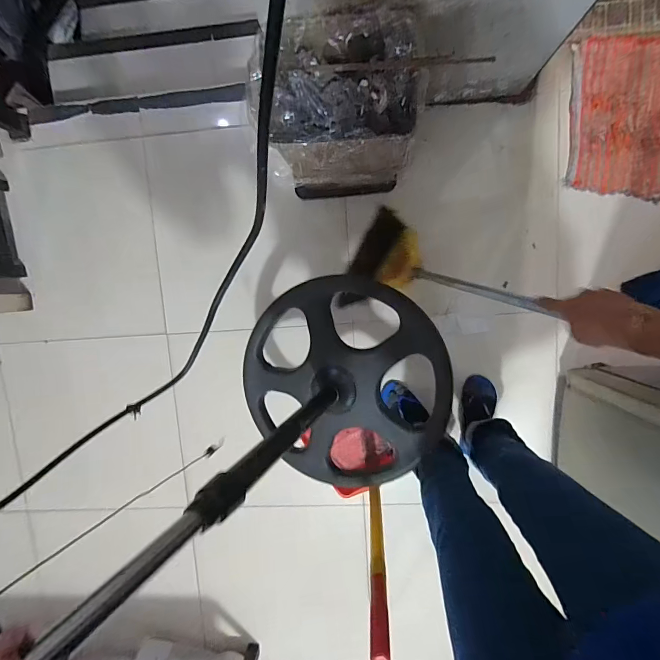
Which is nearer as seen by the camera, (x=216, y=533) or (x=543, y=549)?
(x=543, y=549)

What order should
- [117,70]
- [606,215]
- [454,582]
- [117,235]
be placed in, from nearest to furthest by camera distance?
[454,582] < [606,215] < [117,235] < [117,70]

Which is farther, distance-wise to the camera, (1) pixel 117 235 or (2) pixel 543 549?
(1) pixel 117 235

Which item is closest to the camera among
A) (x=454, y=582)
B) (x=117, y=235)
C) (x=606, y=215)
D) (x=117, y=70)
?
(x=454, y=582)

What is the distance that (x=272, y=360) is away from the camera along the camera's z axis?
1160 millimetres

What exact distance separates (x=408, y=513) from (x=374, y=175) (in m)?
1.291

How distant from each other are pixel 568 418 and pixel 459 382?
1.003ft

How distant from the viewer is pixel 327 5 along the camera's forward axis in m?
0.658

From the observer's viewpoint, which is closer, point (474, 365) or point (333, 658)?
point (474, 365)

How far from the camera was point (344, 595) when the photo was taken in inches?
57.13

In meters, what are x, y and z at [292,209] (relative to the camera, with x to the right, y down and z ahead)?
(-0.109, -0.358, 1.101)

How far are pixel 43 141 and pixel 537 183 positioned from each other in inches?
60.76

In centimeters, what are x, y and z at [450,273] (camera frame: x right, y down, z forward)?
(38.1, -17.7, 116.0)

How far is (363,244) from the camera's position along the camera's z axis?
3.661ft

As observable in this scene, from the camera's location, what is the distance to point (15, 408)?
1317 mm

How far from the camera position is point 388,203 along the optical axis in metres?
1.096

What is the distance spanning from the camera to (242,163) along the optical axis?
110.0cm

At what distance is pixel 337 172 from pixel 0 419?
1429mm

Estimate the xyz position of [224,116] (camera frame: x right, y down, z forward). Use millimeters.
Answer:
(-295, -601, 1050)

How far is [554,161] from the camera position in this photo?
41.58 inches

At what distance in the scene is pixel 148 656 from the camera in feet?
4.004

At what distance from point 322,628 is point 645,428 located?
4.386ft

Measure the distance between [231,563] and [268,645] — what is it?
319mm
